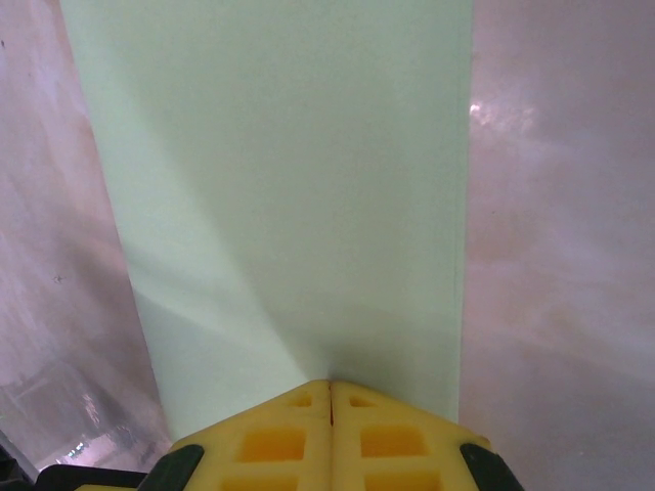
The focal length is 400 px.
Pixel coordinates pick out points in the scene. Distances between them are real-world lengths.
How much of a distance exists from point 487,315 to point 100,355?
0.492 feet

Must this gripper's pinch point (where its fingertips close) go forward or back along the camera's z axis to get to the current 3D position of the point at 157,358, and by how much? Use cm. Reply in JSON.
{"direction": "forward", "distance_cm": 3.9}

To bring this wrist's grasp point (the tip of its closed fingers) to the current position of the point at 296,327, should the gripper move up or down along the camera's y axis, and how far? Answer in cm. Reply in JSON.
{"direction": "up", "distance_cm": 1.8}

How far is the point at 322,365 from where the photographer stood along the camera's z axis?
9.1cm

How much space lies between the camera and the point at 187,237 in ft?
0.341

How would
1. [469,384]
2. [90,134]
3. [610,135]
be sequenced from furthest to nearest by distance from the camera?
[90,134]
[469,384]
[610,135]

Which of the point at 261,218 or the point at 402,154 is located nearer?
the point at 402,154

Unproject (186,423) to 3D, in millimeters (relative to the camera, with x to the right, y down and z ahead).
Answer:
(-48, 59, 135)

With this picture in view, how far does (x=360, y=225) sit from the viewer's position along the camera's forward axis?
75 millimetres

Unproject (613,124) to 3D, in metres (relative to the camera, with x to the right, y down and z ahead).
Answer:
(0.036, -0.016, 0.051)

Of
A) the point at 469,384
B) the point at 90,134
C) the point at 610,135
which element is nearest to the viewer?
the point at 610,135

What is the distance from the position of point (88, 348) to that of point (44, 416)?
0.102 meters

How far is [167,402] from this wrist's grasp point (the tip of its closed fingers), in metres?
0.074

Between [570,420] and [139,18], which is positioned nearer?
[570,420]

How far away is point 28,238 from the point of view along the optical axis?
6.40 inches

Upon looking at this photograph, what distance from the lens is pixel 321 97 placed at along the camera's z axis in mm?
71

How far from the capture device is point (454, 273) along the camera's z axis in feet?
0.223

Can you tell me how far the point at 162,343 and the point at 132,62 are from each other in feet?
0.267

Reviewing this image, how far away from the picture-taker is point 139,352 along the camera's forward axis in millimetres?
139

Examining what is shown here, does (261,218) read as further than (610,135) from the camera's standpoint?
Yes

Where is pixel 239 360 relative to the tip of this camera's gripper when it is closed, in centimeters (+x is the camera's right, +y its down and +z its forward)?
(-2.4, -0.6, 1.4)

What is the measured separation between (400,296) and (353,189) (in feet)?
0.070

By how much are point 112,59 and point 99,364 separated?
118mm

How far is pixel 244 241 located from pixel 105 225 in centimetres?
6.0

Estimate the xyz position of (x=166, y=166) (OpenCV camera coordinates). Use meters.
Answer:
(-0.040, -0.021, 0.100)

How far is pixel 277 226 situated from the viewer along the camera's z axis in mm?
86

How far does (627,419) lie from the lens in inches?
2.37
